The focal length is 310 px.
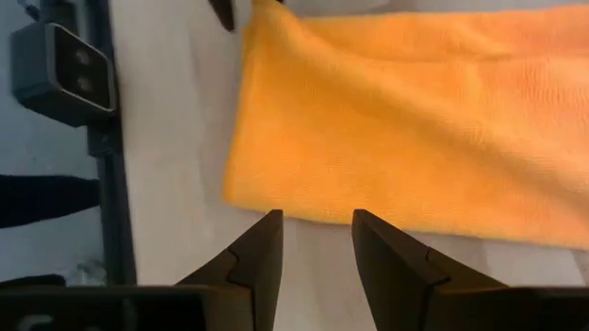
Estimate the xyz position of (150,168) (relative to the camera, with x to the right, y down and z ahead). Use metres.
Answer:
(-0.095, 0.002, 0.198)

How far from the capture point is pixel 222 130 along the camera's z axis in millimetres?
197

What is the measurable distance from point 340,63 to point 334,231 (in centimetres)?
9.9

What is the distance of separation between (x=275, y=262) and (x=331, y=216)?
92 millimetres

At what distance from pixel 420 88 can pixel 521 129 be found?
0.060 m

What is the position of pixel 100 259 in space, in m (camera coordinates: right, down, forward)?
(-0.122, 0.059, 0.187)

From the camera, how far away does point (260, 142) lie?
0.182 m

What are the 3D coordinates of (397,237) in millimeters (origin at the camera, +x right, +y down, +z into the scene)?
(28, 19, 81)

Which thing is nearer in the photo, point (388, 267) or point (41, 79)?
point (388, 267)

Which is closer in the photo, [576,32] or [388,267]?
[388,267]

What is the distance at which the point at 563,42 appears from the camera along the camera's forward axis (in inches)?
6.87

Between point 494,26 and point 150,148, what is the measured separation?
0.229 meters

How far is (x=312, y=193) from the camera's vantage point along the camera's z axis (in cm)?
17.4

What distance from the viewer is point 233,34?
0.212 meters

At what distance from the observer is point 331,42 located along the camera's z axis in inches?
7.50

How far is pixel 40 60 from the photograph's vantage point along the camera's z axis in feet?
0.527

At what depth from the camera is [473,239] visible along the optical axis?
0.537 ft

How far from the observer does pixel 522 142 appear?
6.68 inches

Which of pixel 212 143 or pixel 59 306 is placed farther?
pixel 212 143

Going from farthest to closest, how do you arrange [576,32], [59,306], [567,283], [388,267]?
[576,32] > [567,283] > [388,267] > [59,306]

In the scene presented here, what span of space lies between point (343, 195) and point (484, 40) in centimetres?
12.6

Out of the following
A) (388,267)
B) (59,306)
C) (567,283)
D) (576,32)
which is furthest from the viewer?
(576,32)
